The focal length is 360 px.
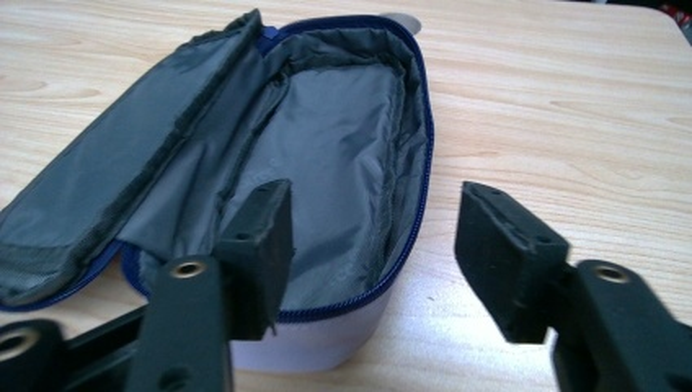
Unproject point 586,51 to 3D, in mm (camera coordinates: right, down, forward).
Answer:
(205, -123, 299)

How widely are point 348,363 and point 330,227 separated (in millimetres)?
66

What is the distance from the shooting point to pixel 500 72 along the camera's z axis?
0.281 meters

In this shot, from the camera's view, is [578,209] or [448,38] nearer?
[578,209]

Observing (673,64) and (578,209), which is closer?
(578,209)

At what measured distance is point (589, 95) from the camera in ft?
0.861

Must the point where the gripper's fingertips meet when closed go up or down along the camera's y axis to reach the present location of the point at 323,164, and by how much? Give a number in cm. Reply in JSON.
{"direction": "up", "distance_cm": 2.5}

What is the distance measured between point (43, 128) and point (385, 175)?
0.245m

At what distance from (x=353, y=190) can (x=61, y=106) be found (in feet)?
0.776

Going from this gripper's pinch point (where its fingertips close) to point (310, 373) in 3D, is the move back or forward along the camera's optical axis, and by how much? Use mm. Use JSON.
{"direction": "forward", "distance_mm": 37}

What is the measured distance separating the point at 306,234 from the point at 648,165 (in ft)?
0.707

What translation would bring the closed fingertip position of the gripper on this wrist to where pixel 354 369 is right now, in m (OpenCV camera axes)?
(-0.005, 0.067, 0.038)

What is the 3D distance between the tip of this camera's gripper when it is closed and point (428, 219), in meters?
0.092

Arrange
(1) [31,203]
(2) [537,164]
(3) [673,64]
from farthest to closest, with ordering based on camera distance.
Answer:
(3) [673,64] > (2) [537,164] > (1) [31,203]

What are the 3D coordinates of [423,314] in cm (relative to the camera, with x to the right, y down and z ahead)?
(3.6, 5.5, 16.4)

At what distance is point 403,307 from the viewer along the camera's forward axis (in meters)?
0.166

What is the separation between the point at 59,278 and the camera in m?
0.151

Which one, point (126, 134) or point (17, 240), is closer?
point (17, 240)

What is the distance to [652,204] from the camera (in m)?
0.201

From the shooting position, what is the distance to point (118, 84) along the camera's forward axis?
282mm

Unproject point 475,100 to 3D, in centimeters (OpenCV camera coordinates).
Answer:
(9.6, -7.0, 26.0)

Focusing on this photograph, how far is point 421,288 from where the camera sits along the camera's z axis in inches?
6.77

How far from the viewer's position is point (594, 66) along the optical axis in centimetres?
28.6

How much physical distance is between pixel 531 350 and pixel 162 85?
0.244m

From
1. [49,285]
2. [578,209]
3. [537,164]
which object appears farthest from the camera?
[537,164]

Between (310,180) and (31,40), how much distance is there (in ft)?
1.051

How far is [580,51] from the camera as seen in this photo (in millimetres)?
299
